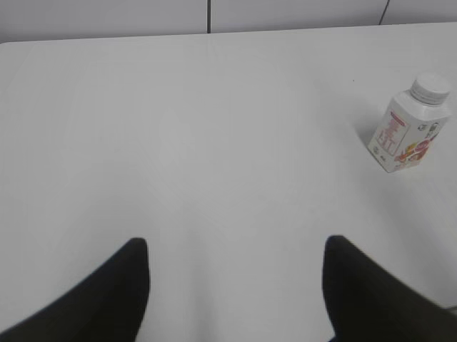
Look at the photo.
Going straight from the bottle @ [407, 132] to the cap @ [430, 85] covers 59 millimetres.
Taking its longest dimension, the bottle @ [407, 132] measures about 129 millimetres.
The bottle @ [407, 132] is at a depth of 433 millimetres.
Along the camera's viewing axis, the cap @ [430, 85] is 412 millimetres out.
